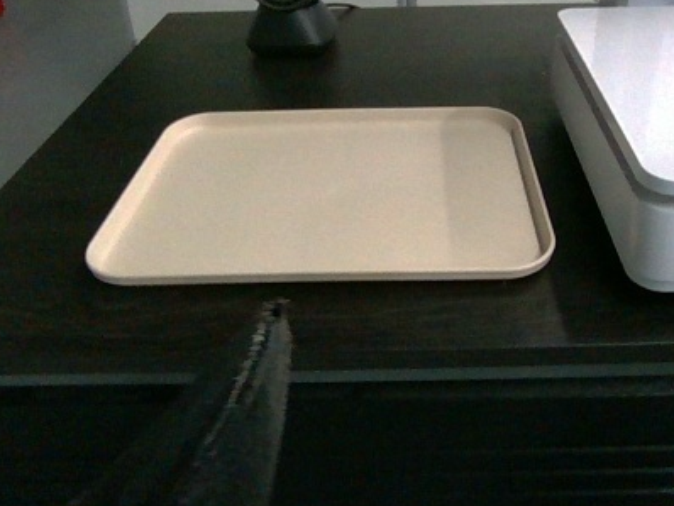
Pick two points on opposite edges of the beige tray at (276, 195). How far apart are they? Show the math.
Physical size ≈ 30.4 cm
Opposite edges: (120, 198), (541, 191)
Apparent size = √((541 − 120)² + (198 − 191)²) = 421 px
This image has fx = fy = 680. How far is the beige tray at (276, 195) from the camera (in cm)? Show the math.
Depth = focal length × physical size / apparent size = 680 × 30.4 / 421 = 49.1 cm
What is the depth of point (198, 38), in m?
0.79
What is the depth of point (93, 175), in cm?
54.3
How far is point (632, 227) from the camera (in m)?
0.38
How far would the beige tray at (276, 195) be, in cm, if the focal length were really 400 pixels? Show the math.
Depth = focal length × physical size / apparent size = 400 × 30.4 / 421 = 28.9 cm
